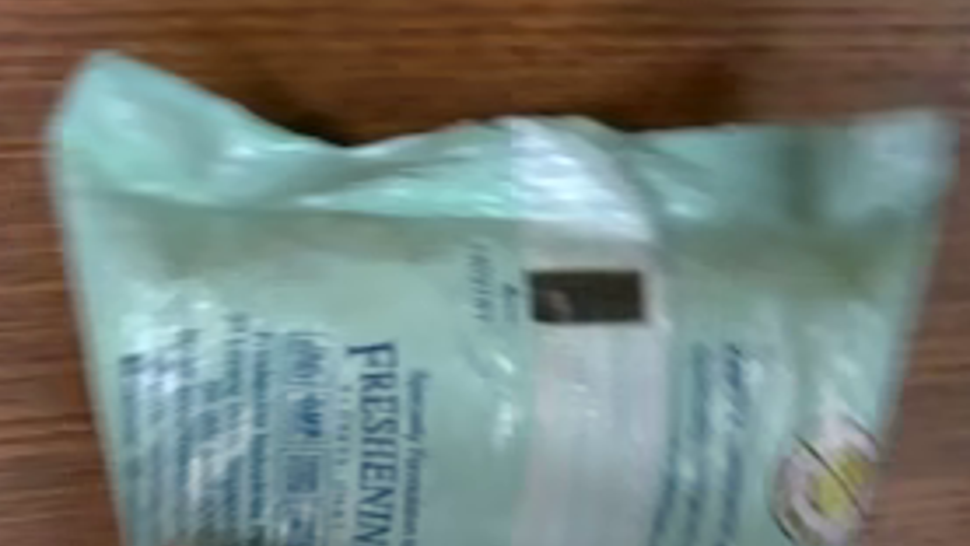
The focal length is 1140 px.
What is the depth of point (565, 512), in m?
0.10
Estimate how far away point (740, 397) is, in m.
0.10
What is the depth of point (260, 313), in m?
0.09
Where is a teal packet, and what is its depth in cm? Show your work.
Position in the image: (499, 351)
Edges: (63, 242), (877, 449)
Apparent span = sqrt((877 - 63)**2 + (449 - 242)**2) = 840 px
Actual span ~ 7.7 cm
Distance from the camera = focal length * actual span / apparent span = 1140 * 7.7 / 840 = 10.4 cm
